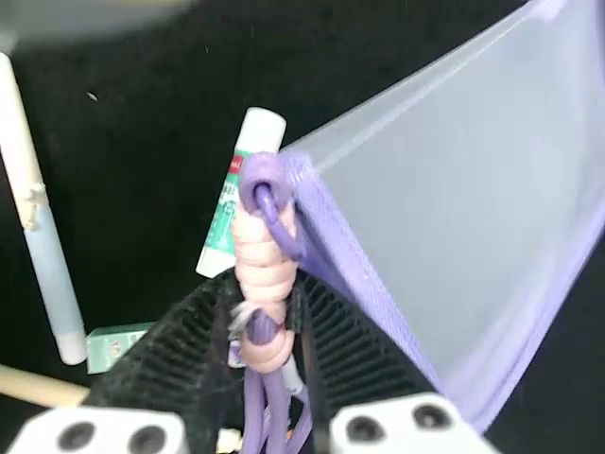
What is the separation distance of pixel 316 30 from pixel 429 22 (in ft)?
0.218

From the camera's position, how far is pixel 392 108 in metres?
0.237

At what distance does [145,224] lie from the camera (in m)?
0.209

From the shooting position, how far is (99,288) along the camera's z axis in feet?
0.669

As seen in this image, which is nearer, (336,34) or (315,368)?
(315,368)

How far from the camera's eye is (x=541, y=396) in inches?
9.61

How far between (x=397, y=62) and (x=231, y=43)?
0.091 metres

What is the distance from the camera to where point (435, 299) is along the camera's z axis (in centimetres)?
23.6

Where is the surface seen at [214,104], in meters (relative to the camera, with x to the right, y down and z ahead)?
(-0.042, -0.059, 0.219)

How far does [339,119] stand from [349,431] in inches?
7.13

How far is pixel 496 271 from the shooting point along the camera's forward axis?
24.4 centimetres

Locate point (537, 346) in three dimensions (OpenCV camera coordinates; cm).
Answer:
(13.6, 7.1, 24.4)

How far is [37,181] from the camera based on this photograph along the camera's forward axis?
0.192 m

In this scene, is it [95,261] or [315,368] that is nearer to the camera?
[315,368]

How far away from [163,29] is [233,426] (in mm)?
200

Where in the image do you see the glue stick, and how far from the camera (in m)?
[223, 218], 0.200 m

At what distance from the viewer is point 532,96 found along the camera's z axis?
9.98 inches

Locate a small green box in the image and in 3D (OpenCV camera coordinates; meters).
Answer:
(115, 342), at (-0.080, 0.054, 0.191)
